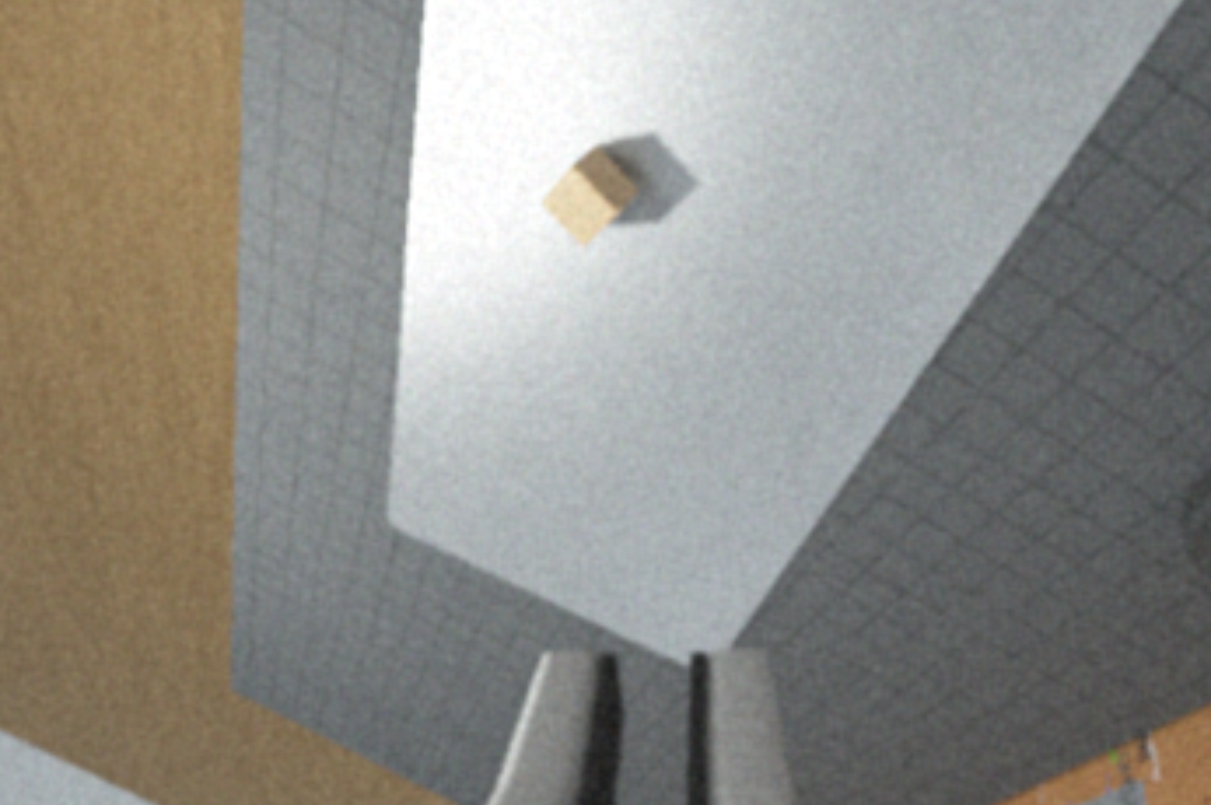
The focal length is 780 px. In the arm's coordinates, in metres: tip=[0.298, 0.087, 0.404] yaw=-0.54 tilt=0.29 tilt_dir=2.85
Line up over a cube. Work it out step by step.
Cube: at (589, 194)
Spot straight below the gripper: (896, 102)
Error right in the picture ≈ -0.138 m
Error up in the picture ≈ -0.042 m
Picture right, in the arm's axes = (cos(yaw), sin(yaw)) = (cos(-0.54), sin(-0.54)) = (0.858, -0.514)
Picture up, in the arm's axes = (-sin(yaw), cos(yaw)) = (0.514, 0.858)
Move = error right × picture right + error up × picture up = -0.138 × (0.858, -0.514) + (-0.042) × (0.514, 0.858) = (-0.140, 0.035) m
New position = tip + move = (0.298, 0.087) + (-0.140, 0.035) = (0.158, 0.122) m
Distance to move = √((-0.140)² + 0.035²) = 0.144 m
Lined up before moving (within 0.02 m)? 0.144 ≥ 0.02, so no
